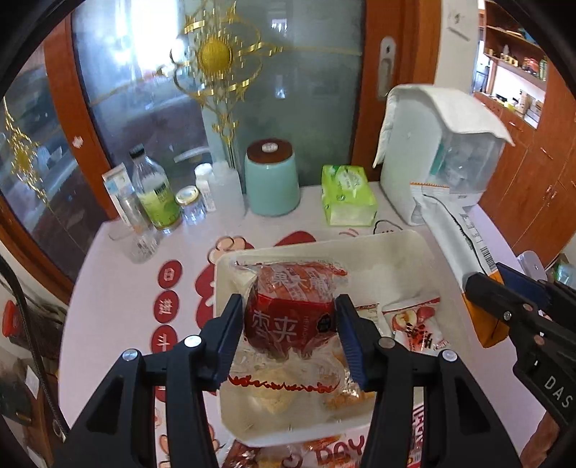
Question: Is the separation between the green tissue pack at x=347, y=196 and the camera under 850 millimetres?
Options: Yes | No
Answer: Yes

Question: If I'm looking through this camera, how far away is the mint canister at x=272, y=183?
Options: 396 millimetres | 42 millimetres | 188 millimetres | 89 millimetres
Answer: 396 millimetres

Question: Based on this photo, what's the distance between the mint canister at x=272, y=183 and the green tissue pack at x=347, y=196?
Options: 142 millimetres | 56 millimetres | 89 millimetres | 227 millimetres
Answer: 142 millimetres

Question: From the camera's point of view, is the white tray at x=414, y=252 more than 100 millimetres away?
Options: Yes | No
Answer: Yes

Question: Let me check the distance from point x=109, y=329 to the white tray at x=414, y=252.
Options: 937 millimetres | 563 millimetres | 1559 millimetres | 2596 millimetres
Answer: 563 millimetres

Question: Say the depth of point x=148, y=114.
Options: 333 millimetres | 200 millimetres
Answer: 333 millimetres

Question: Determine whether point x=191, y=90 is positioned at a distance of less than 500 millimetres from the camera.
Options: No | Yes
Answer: Yes

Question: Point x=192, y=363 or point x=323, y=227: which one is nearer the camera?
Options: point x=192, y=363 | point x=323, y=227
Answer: point x=192, y=363

